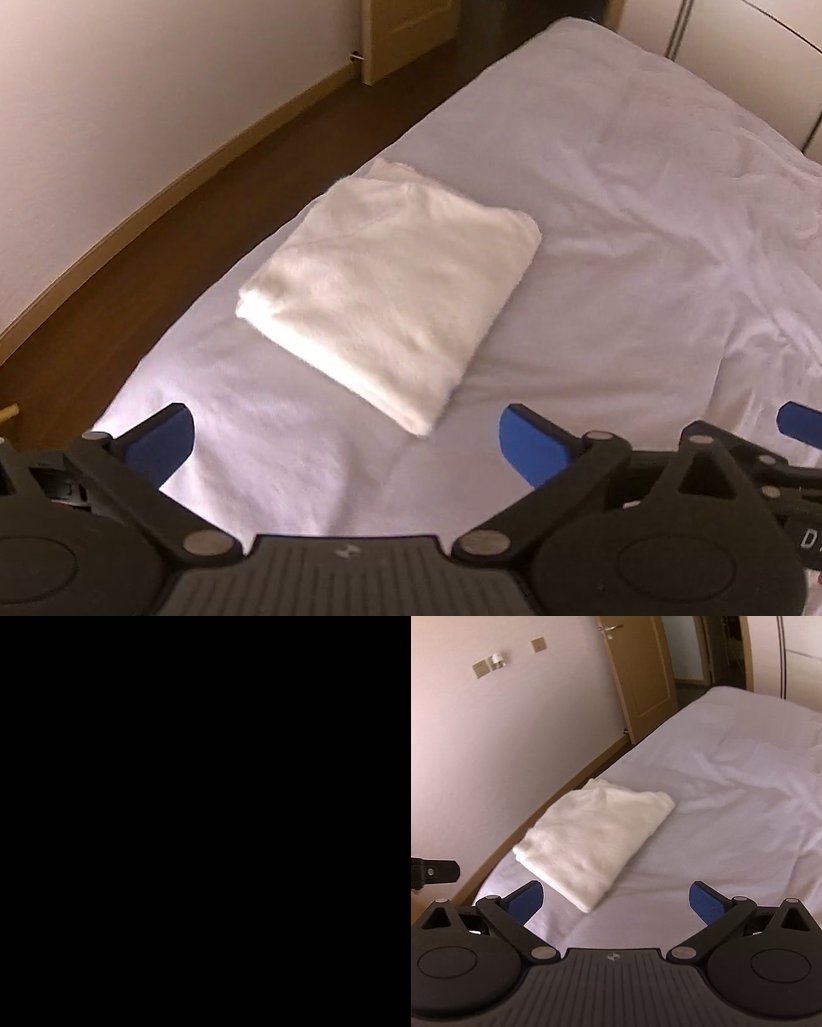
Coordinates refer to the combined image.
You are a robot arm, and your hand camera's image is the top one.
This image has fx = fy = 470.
the cream fleecy garment at pixel (391, 281) breadth: 22.9 cm
the white bed at pixel (644, 217) depth from viewpoint: 58.1 cm
the cream fleecy garment at pixel (391, 281) depth (from camera): 46.4 cm
3D dist the white bed at pixel (644, 217) to the cream fleecy garment at pixel (391, 281): 41.8 cm
